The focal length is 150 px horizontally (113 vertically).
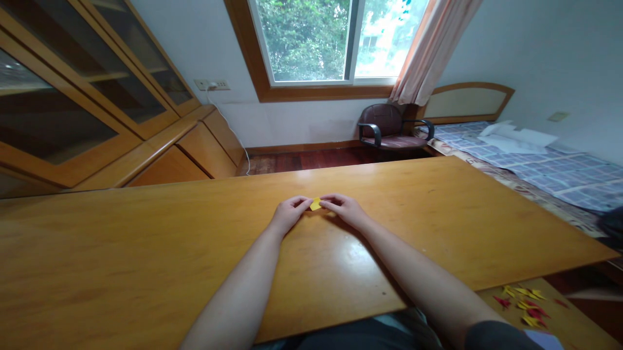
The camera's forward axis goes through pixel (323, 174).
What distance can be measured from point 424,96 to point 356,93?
0.64m

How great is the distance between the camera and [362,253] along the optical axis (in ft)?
1.16

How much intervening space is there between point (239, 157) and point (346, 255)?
169.8 cm

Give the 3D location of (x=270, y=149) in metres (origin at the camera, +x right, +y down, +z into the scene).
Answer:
(-0.651, -0.402, 1.855)

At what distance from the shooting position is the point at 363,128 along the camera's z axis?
149.0 cm

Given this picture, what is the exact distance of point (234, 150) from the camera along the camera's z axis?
157.2 cm

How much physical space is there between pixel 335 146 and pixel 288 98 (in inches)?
33.89

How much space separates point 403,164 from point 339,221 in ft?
1.39

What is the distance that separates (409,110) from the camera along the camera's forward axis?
158.0 centimetres

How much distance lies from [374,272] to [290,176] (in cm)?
43.4

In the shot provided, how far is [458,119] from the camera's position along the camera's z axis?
167.4 cm

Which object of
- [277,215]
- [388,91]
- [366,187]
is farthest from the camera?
[388,91]

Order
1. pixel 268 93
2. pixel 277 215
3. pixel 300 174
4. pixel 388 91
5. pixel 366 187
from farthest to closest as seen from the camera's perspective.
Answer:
pixel 388 91, pixel 268 93, pixel 300 174, pixel 366 187, pixel 277 215

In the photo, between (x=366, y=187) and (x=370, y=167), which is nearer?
(x=366, y=187)

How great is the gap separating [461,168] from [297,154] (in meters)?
1.59

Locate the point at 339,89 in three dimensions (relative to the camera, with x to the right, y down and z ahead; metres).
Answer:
(0.145, -1.067, 1.427)

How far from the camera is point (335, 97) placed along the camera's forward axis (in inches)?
58.86

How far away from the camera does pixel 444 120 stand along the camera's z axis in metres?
1.64

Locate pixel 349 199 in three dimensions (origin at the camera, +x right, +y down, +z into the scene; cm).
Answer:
(6.5, 8.2, 38.0)

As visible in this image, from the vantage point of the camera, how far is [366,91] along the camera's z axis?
1459 millimetres

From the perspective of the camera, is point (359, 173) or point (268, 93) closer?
point (359, 173)

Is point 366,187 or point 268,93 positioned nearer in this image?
point 366,187

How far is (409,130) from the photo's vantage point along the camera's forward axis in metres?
1.66
